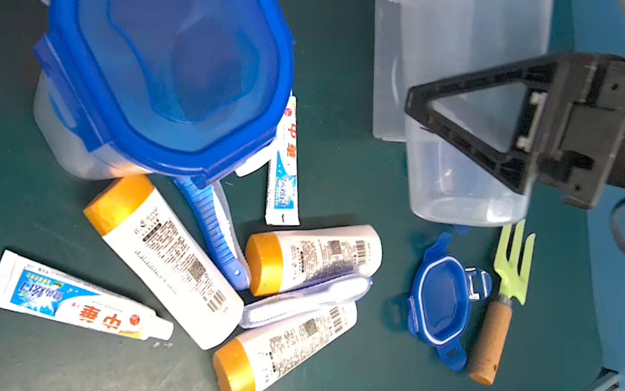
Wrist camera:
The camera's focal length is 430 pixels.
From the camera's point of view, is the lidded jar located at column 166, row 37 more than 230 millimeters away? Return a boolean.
false
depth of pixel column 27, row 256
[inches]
8.8 inches
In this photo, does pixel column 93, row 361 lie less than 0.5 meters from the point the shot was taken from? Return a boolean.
true
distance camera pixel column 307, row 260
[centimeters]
32.1 centimeters
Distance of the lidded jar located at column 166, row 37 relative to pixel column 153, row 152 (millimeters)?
39 millimeters
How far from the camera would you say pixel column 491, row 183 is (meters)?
0.275 meters
